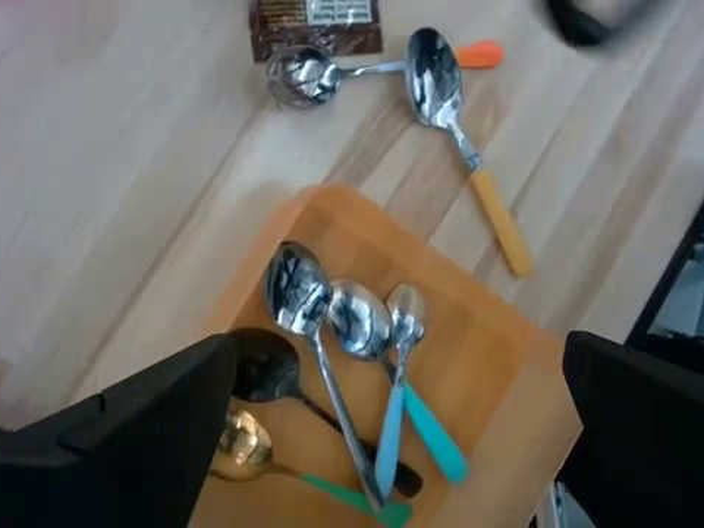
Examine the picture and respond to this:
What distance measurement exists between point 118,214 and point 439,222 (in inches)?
7.85

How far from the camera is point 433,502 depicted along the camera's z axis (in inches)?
14.44

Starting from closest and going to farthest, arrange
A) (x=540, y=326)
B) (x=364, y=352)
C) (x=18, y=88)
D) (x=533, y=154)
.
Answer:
(x=18, y=88), (x=364, y=352), (x=533, y=154), (x=540, y=326)

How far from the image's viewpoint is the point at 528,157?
34.9cm

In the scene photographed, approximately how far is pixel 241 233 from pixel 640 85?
1.112 feet

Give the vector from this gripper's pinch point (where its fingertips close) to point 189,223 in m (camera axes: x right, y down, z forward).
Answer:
(-0.102, -0.043, 0.158)

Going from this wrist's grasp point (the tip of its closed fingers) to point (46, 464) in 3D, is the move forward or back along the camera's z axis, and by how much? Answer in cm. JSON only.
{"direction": "back", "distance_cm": 5.6}

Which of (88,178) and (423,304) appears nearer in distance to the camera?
(88,178)

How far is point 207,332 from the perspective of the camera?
0.906ft

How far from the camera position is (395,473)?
34.2 cm

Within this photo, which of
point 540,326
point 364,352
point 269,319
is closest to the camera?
point 269,319

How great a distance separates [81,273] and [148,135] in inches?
3.19

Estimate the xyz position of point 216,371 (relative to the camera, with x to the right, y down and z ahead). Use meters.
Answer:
(-0.027, 0.022, 0.096)

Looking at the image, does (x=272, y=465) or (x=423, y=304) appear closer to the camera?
(x=272, y=465)

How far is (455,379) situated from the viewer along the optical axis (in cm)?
35.7

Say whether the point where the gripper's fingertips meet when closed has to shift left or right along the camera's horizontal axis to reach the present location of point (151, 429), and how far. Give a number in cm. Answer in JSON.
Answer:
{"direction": "left", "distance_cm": 4.2}

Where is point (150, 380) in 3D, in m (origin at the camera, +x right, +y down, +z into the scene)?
(-0.034, 0.020, 0.080)

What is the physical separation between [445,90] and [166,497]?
0.28 metres

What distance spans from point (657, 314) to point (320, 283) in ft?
1.13

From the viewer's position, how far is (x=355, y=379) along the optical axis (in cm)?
31.8

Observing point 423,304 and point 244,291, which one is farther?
point 423,304

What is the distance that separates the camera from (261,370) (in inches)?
11.00

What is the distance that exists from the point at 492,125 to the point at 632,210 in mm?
166

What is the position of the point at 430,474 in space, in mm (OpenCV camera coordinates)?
(60, 161, 359)

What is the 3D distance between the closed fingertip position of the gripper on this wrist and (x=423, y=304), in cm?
22.3

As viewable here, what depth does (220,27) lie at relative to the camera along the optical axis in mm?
256

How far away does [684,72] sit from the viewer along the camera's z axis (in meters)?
0.40
